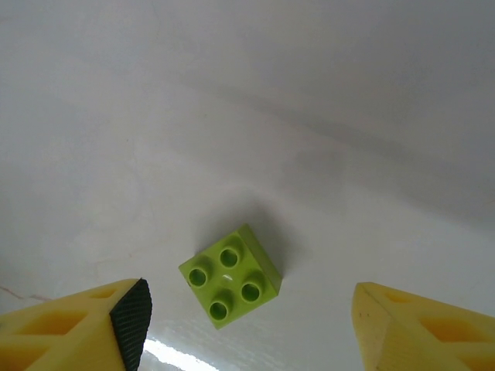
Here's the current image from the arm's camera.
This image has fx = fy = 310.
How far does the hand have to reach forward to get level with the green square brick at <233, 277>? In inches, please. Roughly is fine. Close to 1 in.
